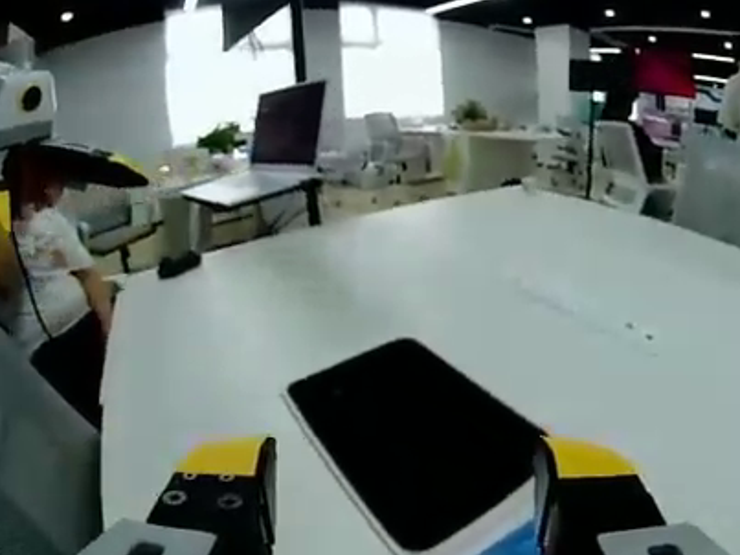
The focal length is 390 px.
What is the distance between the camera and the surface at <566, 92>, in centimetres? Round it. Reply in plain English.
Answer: The surface at <566, 92> appears at a camera distance of 486 centimetres.
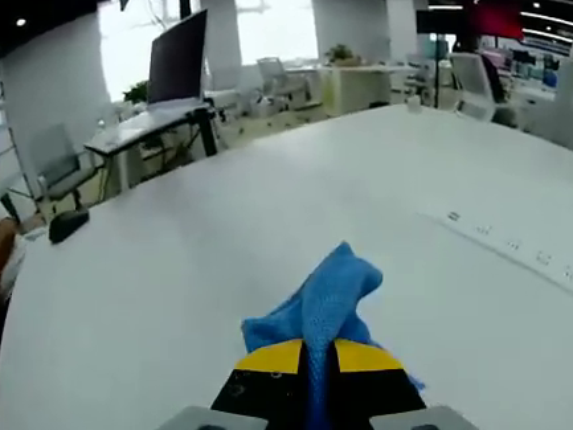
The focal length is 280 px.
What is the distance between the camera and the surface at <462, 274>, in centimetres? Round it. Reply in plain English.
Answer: The surface at <462, 274> appears at a camera distance of 22 centimetres.
